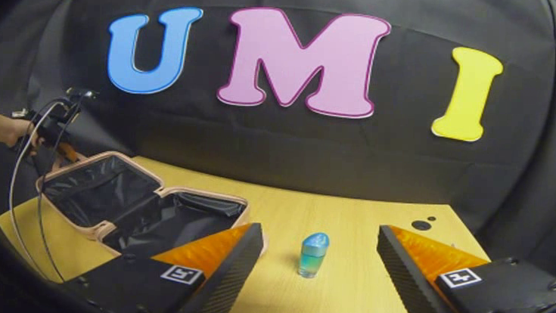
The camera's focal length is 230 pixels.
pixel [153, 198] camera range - 47.2 cm
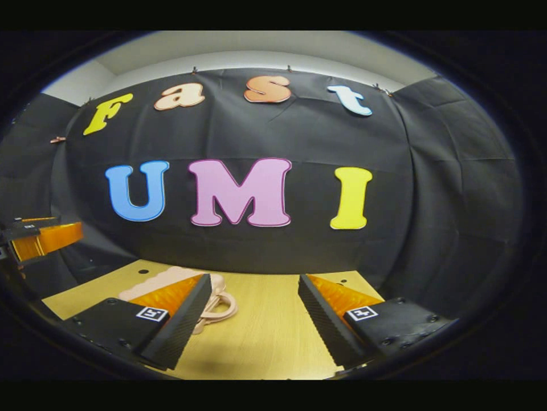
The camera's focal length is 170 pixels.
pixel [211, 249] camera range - 64.8 cm
